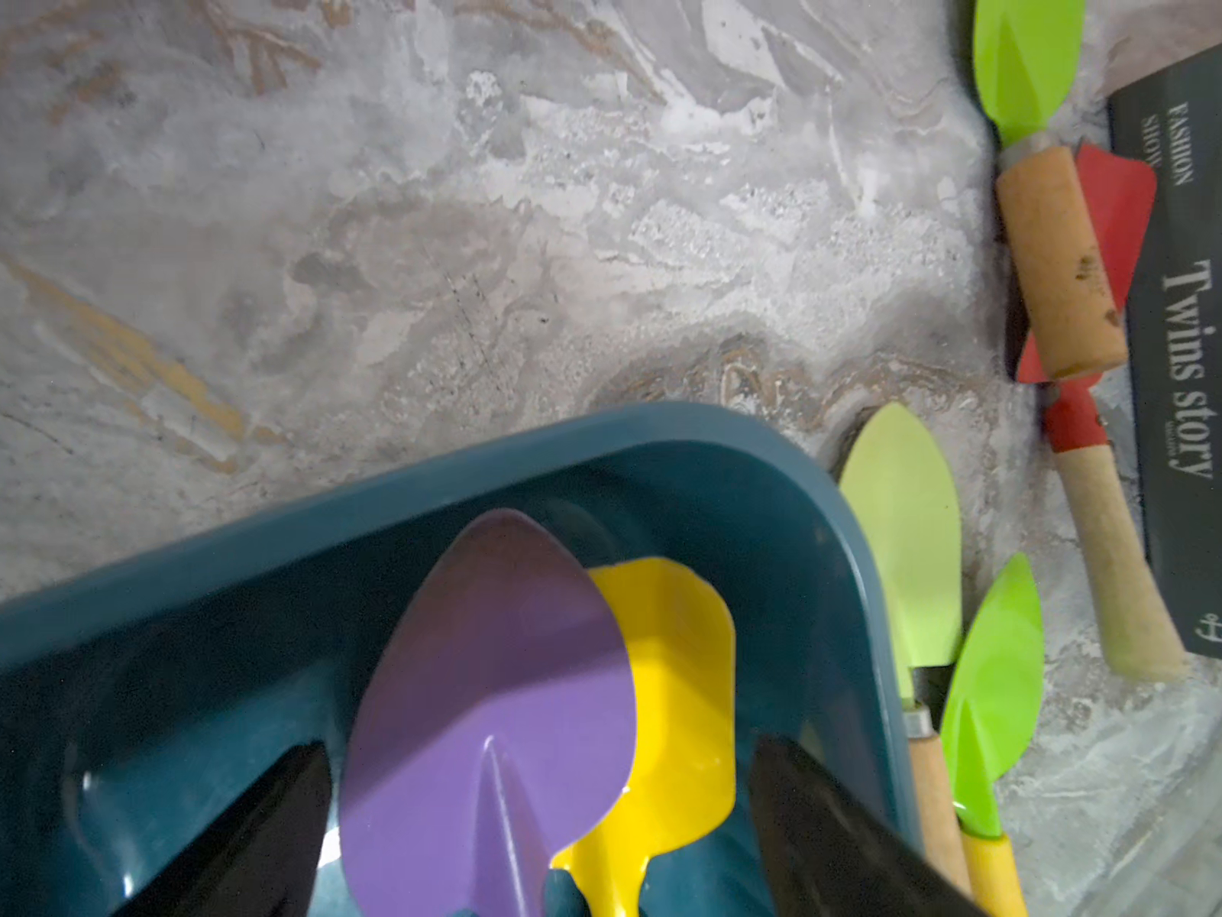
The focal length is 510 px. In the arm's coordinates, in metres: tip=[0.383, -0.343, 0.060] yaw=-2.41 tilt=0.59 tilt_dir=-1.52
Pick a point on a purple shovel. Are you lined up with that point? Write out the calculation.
Purple shovel: at (489, 756)
Where the gripper would land: (511, 719)
Offset right in the image ≈ -0.004 m
Offset up in the image ≈ -0.007 m
Image right, in the arm's axes = (cos(yaw), sin(yaw)) = (cos(-2.41), sin(-2.41)) = (-0.744, -0.668)
Image up, in the arm's axes = (-sin(yaw), cos(yaw)) = (0.668, -0.744)
Move = offset right × image right + offset up × image up = -0.004 × (-0.744, -0.668) + (-0.007) × (0.668, -0.744) = (-0.002, 0.008) m
Target = tip + move = (0.383, -0.343) + (-0.002, 0.008) = (0.381, -0.335) m
Distance to move = √((-0.002)² + 0.008²) = 0.008 m
Lined up (within 0.02 m)? 0.008 < 0.02, so yes
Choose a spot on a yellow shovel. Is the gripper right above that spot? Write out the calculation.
Yellow shovel: at (673, 616)
Where the gripper would land: (511, 719)
Offset right in the image ≈ 0.034 m
Offset up in the image ≈ 0.020 m
Image right, in the arm's axes = (cos(yaw), sin(yaw)) = (cos(-2.41), sin(-2.41)) = (-0.744, -0.668)
Image up, in the arm's axes = (-sin(yaw), cos(yaw)) = (0.668, -0.744)
Move = offset right × image right + offset up × image up = 0.034 × (-0.744, -0.668) + 0.020 × (0.668, -0.744) = (-0.012, -0.038) m
Target = tip + move = (0.383, -0.343) + (-0.012, -0.038) = (0.371, -0.381) m
Distance to move = √((-0.012)² + (-0.038)²) = 0.040 m
Lined up (within 0.02 m)? 0.040 ≥ 0.02, so no
